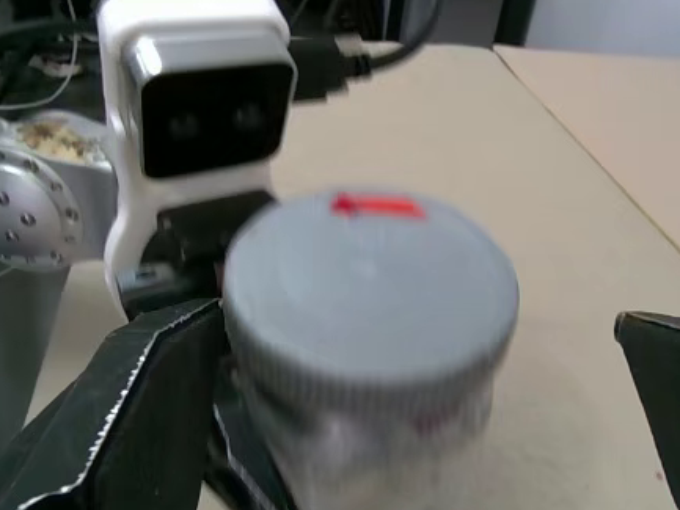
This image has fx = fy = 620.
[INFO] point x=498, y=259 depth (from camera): 109 millimetres
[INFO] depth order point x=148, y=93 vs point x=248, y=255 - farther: point x=148, y=93
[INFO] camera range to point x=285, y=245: 99 millimetres
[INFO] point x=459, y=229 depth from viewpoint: 111 millimetres
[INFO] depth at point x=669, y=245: 411 millimetres
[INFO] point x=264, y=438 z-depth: 104 millimetres
